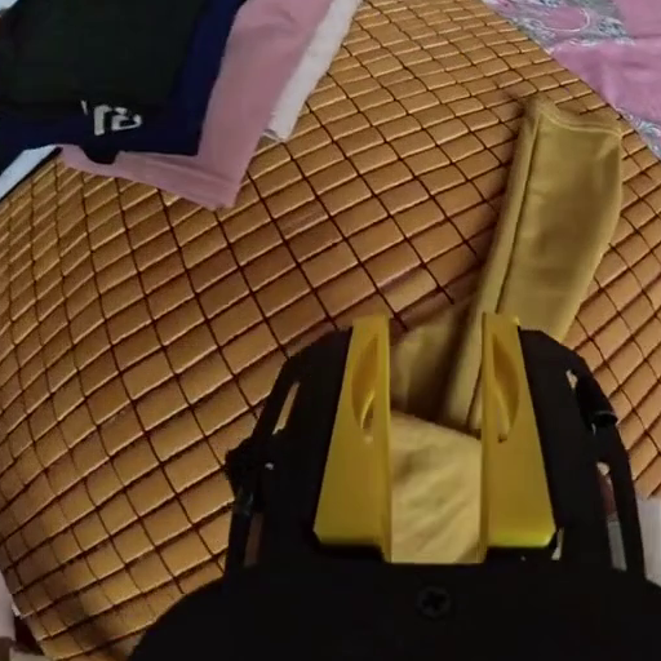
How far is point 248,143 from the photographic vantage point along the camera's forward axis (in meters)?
0.286

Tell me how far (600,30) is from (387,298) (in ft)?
2.013

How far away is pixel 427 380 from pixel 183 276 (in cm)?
21.1

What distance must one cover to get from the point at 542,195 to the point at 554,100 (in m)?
0.157

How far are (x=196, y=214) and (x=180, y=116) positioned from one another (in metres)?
0.092

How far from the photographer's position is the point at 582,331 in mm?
244

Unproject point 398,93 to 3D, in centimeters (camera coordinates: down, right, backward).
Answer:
(-24.6, 5.7, -32.4)

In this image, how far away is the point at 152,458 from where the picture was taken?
0.260m

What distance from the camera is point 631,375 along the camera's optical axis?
23.0 centimetres

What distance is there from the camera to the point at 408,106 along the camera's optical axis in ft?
1.043

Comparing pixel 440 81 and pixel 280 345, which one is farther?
pixel 440 81

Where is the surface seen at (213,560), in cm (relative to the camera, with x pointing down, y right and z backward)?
(16.5, -9.5, -23.7)

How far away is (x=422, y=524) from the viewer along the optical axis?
0.227 meters

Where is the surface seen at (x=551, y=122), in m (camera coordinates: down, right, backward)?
(-0.232, 0.228, -0.300)

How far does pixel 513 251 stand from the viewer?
0.882 ft

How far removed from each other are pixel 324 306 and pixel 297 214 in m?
0.084

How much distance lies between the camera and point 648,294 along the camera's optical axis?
0.244 meters

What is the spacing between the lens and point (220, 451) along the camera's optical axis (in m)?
0.256

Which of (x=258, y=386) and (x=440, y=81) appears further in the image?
(x=440, y=81)

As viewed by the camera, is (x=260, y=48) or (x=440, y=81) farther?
(x=440, y=81)

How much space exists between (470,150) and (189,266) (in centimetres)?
27.3
